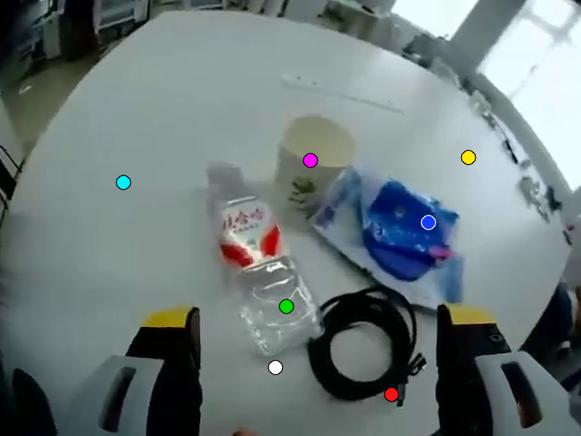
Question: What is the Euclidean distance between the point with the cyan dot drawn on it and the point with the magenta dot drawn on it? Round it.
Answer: ~21 centimeters.

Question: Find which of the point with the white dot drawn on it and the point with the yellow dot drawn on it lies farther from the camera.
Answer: The point with the yellow dot drawn on it.

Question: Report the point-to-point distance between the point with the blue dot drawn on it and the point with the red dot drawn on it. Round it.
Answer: ~21 centimeters.

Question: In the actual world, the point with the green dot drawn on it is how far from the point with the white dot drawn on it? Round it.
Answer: ~6 centimeters.

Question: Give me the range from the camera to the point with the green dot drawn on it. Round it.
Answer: ~16 centimeters.

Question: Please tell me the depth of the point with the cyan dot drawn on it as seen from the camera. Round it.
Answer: ~21 centimeters.

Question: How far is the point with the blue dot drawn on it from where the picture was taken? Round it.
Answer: ~26 centimeters.

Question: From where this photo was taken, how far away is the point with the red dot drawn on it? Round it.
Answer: ~17 centimeters.

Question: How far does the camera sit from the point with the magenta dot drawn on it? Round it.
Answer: ~18 centimeters.

